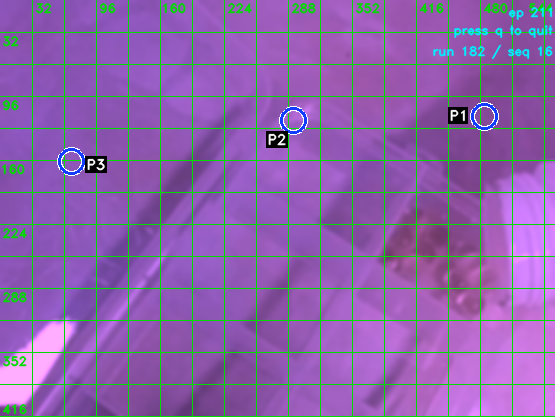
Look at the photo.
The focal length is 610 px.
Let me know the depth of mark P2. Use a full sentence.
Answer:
The photo places mark P2 at a depth of 149 mm.
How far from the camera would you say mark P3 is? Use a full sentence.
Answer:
Mark P3 appears at a camera distance of 136 mm.
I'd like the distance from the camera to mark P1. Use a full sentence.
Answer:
Mark P1 appears at a camera distance of 160 mm.
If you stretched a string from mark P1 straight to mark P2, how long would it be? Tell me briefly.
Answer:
Straight-line distance, mark P1 to mark P2: 54 mm.
